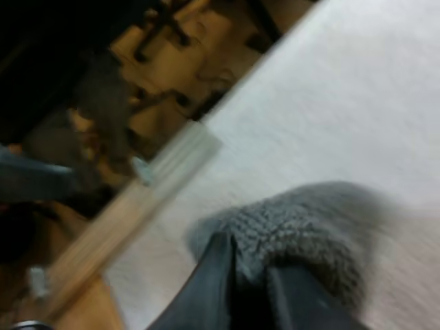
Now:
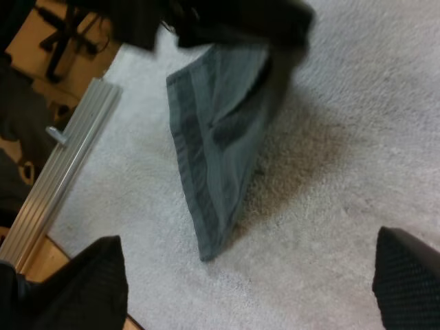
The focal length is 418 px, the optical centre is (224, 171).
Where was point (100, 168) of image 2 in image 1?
[178, 226]
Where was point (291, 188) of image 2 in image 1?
out of view
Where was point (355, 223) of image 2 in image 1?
out of view
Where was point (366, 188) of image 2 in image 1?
out of view
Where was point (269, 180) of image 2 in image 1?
out of view
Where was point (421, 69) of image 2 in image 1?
out of view
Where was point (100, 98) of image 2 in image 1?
[195, 146]
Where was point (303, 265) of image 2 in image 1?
out of view
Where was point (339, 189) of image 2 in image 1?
out of view
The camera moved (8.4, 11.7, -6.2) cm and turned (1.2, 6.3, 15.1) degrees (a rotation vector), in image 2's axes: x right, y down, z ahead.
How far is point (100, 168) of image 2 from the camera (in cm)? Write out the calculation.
Same point in image 1: (178, 226)
Lens distortion: small
With the camera's turn undone = (178, 226) rotated by (-1.2, -6.3, -15.1) degrees = (149, 252)
Disparity in y = 252 - 168 = 84 px
Pixels from centre = 252 - 171 = 81 px
Depth = (focal length * move down - pixels from centre * move ahead) / disparity = (418 * 11.7 - 81 * (-6.2)) / 84 = (4890.6 - (-502.2)) / 84 = 5392.8 / 84 = 64.2 cm
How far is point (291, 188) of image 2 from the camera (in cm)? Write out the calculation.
Same point in image 1: out of view, so can't triangulate
Depth by eye ≈ 42.6 cm
